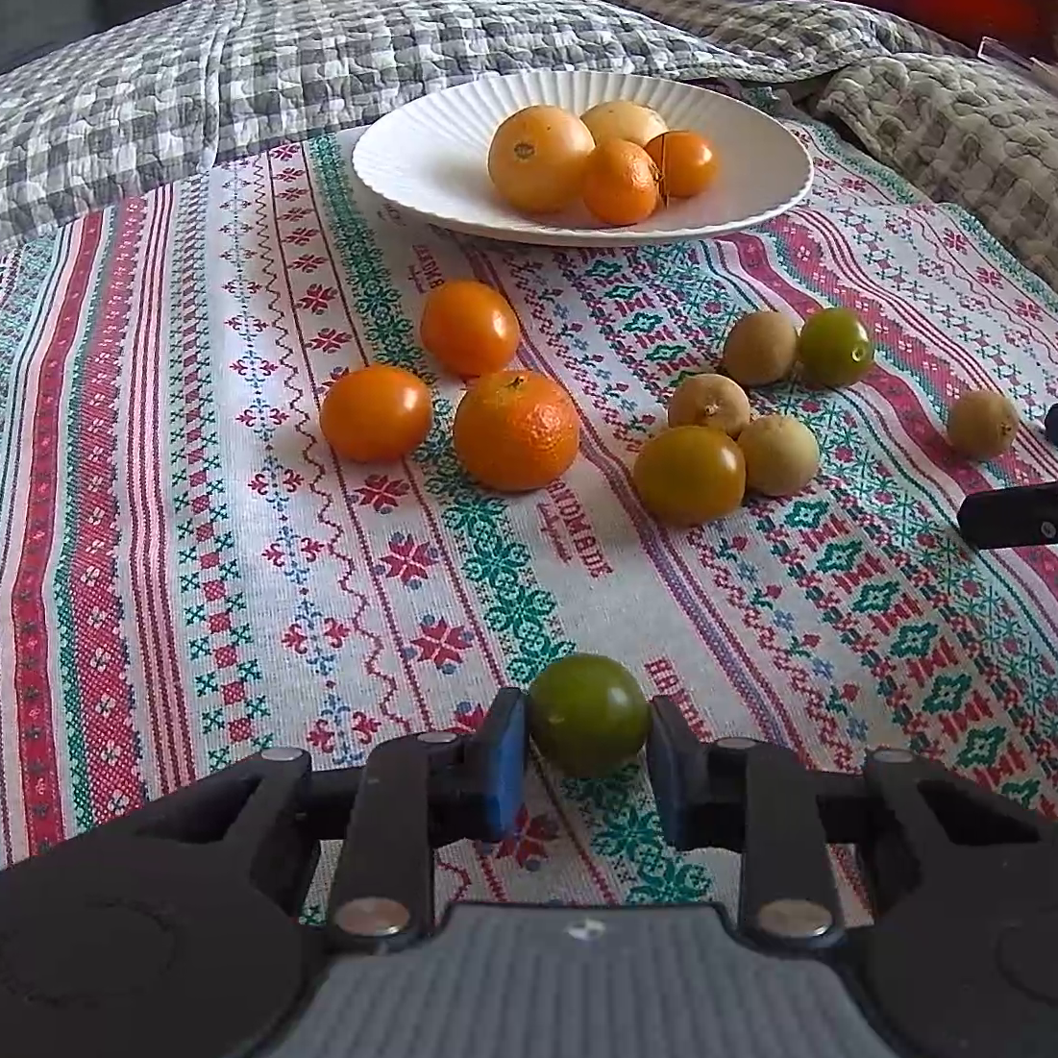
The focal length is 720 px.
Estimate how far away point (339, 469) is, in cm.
22.0
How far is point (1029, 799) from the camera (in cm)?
15.7
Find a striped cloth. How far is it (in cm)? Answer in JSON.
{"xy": [125, 512], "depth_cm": 19.9}
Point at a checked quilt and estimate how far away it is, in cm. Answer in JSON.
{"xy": [125, 98], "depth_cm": 31.4}
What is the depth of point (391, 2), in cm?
42.4
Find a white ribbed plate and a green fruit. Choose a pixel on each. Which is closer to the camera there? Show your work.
White ribbed plate: at (434, 145), depth ≈ 31.4 cm
Green fruit: at (590, 715), depth ≈ 14.0 cm
Compare the depths: 14.0 < 31.4
Answer: green fruit
